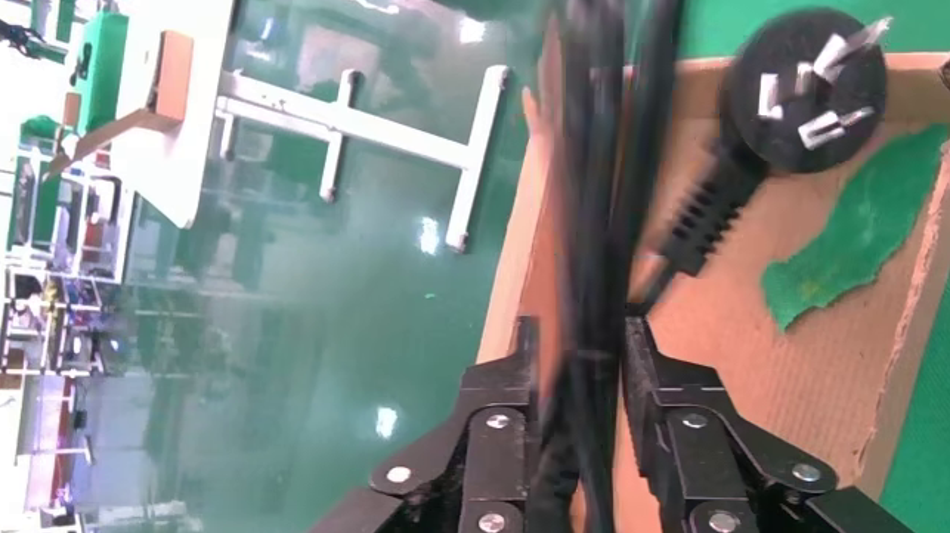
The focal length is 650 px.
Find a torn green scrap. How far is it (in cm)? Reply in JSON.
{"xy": [854, 238], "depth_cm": 25.8}
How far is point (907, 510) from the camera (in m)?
0.243
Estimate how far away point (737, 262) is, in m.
0.297
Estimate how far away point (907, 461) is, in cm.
24.4
